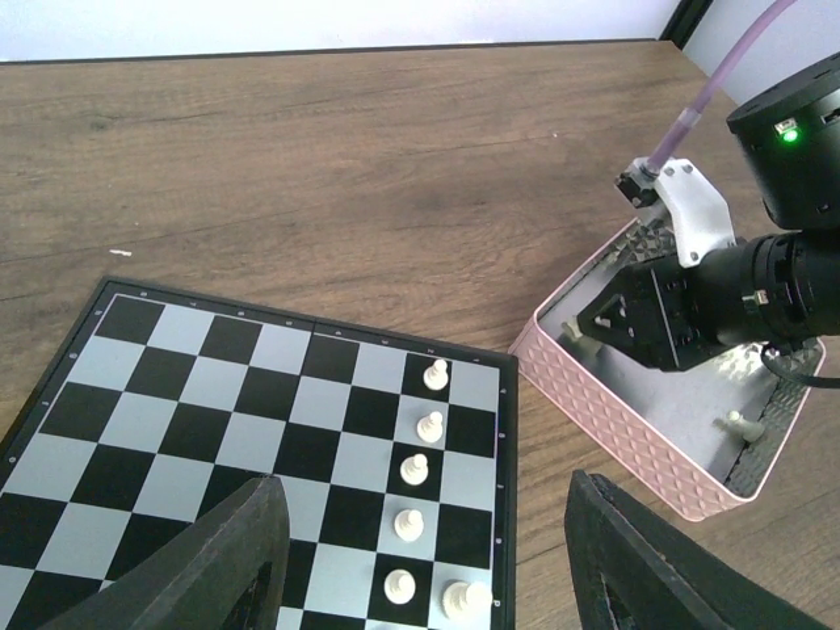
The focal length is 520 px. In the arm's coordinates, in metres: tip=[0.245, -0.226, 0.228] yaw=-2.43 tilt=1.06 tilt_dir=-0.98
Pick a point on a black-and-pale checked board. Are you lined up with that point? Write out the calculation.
Black-and-pale checked board: pixel (173, 397)
Going straight down, the gripper lands at: (351, 616)
Gap right in the picture: about -0.111 m
Gap up in the picture: about 0.110 m
Picture right, in the arm's axes = (cos(yaw), sin(yaw)) = (cos(-2.43), sin(-2.43)) = (-0.757, -0.653)
Picture up, in the arm's axes = (-sin(yaw), cos(yaw)) = (0.653, -0.757)
Move = gap right * picture right + gap up * picture up = -0.111 * (-0.757, -0.653) + 0.110 * (0.653, -0.757) = (0.156, -0.011) m
Goal = tip + move = (0.245, -0.226) + (0.156, -0.011) = (0.401, -0.237) m
Length of the move = sqrt(0.156^2 + (-0.011)^2) = 0.156 m
Lined up (within 0.02 m)? 0.156 >= 0.02, so no
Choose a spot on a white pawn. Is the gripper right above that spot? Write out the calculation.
White pawn: pixel (436, 377)
Going straight down, the gripper lands at: (351, 616)
Gap right in the picture: about 0.044 m
Gap up in the picture: about 0.134 m
Picture right, in the arm's axes = (cos(yaw), sin(yaw)) = (cos(-2.43), sin(-2.43)) = (-0.757, -0.653)
Picture up, in the arm's axes = (-sin(yaw), cos(yaw)) = (0.653, -0.757)
Move = gap right * picture right + gap up * picture up = 0.044 * (-0.757, -0.653) + 0.134 * (0.653, -0.757) = (0.054, -0.130) m
Goal = tip + move = (0.245, -0.226) + (0.054, -0.130) = (0.299, -0.356) m
Length of the move = sqrt(0.054^2 + (-0.130)^2) = 0.141 m
Lined up (within 0.02 m)? 0.141 >= 0.02, so no
